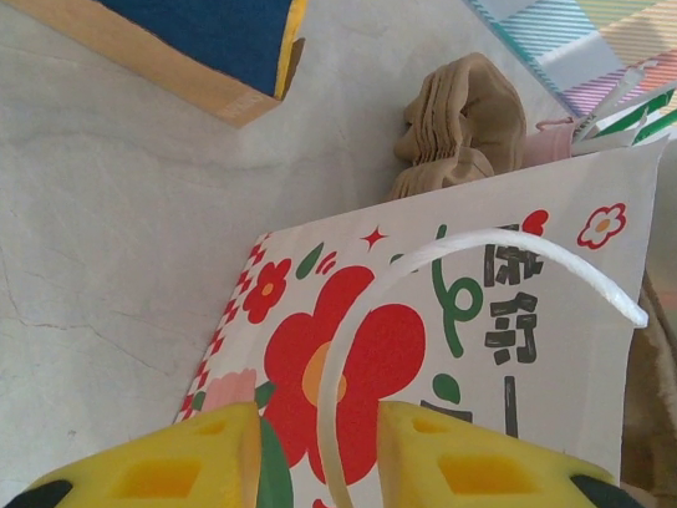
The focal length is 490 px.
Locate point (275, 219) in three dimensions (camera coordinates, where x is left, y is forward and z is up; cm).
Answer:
(4.9, 37.6, 2.7)

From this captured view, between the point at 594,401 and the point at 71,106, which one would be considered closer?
the point at 594,401

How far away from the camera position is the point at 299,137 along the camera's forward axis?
39.9cm

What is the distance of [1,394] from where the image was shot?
25.1 centimetres

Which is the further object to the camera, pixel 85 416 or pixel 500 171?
pixel 500 171

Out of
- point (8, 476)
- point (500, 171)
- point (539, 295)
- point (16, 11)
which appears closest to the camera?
point (539, 295)

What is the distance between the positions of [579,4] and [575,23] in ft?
0.099

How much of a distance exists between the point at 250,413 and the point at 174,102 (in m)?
0.296

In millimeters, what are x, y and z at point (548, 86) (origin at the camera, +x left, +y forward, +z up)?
(-309, 728, 248)

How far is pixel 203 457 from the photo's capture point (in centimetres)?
6.9

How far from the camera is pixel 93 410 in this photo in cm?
28.0

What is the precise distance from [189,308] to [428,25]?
40.4 centimetres

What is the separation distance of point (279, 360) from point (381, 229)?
0.082 meters

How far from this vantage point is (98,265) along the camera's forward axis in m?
0.289

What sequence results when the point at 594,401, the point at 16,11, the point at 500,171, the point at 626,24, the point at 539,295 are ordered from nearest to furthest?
the point at 594,401, the point at 539,295, the point at 16,11, the point at 500,171, the point at 626,24

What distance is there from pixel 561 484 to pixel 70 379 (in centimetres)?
28.1

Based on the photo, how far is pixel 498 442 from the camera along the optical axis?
0.074 metres

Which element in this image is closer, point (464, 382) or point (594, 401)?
point (594, 401)

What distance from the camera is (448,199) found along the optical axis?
0.708 feet

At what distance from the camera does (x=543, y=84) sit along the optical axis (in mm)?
721

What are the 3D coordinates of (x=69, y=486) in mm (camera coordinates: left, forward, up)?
(34, 61, -30)

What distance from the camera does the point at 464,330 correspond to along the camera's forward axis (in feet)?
0.566

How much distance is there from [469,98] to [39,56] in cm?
35.1
